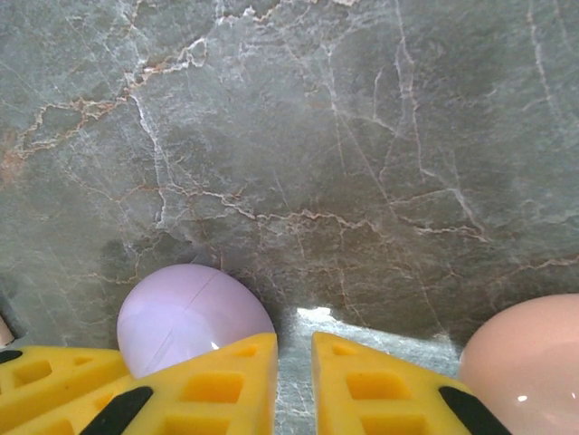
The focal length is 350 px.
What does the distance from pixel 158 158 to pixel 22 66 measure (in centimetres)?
5.2

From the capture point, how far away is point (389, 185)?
8.4 centimetres

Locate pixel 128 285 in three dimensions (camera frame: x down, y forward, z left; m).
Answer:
(0.025, 0.124, 0.058)

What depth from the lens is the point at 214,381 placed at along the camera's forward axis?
0.070 m

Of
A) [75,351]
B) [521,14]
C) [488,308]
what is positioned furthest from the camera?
[75,351]

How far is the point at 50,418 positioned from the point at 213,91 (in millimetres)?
100

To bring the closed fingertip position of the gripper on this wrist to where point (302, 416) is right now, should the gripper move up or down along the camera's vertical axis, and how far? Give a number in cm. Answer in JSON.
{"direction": "down", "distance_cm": 3.3}

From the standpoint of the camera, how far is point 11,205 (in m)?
0.129

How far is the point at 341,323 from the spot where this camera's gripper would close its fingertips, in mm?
16

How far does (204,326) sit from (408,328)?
0.054 m

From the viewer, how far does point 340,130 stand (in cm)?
8.3

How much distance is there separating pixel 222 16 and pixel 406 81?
4.6 centimetres

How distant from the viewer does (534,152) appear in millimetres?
73

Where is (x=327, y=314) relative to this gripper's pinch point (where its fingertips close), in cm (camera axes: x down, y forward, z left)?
(-0.7, 0.8, -0.9)

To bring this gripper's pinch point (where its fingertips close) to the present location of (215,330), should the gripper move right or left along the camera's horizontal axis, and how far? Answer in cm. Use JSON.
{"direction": "left", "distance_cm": 2.0}

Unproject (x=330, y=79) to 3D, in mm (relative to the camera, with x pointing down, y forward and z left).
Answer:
(-31, 80, -9)

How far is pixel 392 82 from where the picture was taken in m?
0.077

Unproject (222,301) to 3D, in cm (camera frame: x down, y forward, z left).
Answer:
(2.3, 9.4, 1.9)

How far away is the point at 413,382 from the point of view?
64 millimetres

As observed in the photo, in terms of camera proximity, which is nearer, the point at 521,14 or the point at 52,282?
the point at 521,14

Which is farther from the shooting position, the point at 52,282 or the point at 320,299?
the point at 52,282

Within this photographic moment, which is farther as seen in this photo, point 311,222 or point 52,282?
point 52,282

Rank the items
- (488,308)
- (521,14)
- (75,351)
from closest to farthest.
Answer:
(521,14) < (488,308) < (75,351)

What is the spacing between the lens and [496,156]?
75 millimetres

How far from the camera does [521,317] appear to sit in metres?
0.073

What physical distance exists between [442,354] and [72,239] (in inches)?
4.95
